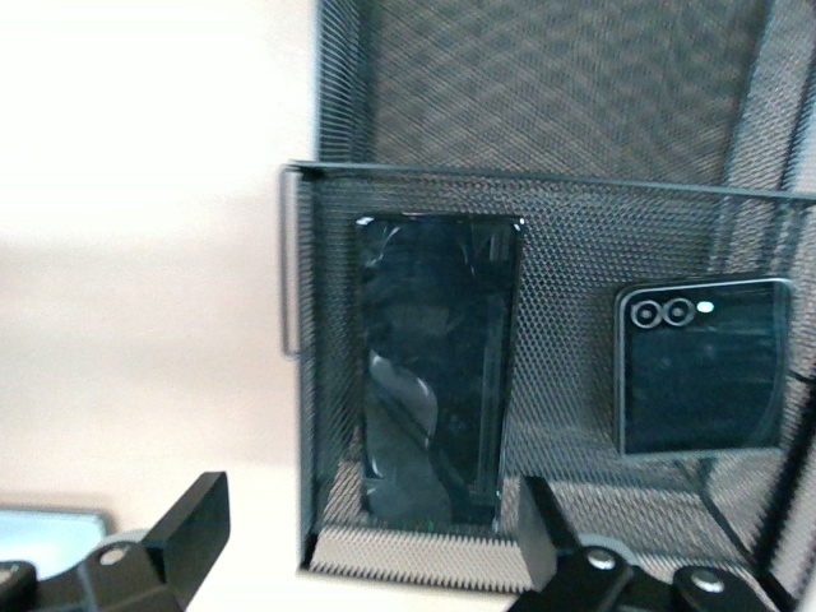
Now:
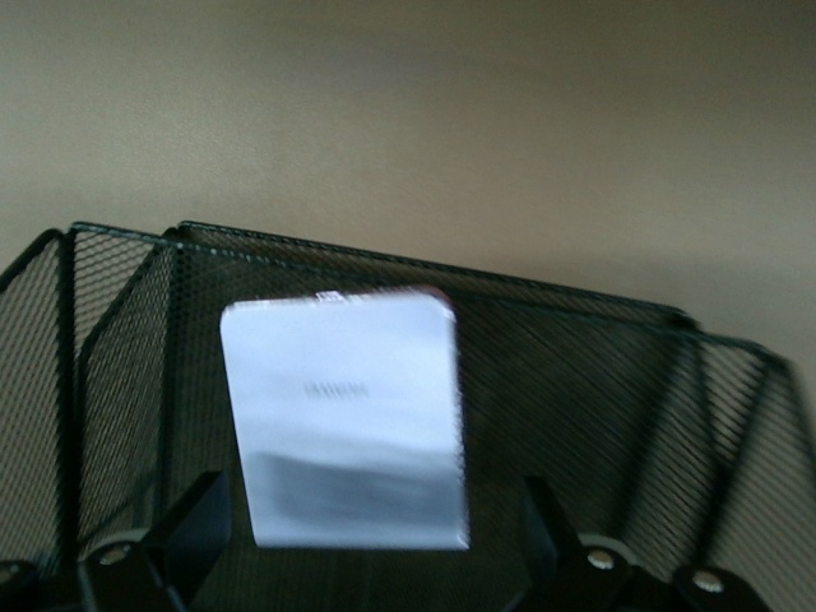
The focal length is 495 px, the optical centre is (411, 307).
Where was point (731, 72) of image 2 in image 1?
out of view
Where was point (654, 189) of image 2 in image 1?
out of view
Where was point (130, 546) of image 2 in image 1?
on the gripper
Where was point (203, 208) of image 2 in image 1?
out of view
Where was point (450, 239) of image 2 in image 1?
out of view
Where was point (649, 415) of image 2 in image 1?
[744, 54]
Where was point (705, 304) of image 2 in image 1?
out of view
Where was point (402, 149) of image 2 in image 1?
out of view
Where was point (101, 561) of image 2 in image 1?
on the gripper
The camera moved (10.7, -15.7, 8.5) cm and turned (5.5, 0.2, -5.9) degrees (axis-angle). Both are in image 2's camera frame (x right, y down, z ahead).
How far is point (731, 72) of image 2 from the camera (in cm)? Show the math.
Match in image 1: out of view, so can't triangulate
Depth by eye ≈ 20.8 cm
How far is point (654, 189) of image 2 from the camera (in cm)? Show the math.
Match in image 1: out of view, so can't triangulate
Depth by eye ≈ 21.8 cm
